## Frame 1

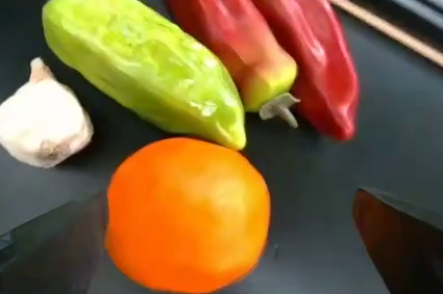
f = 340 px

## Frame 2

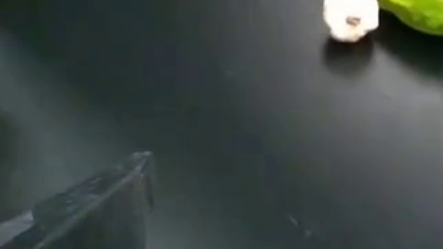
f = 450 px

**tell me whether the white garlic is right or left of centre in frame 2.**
right

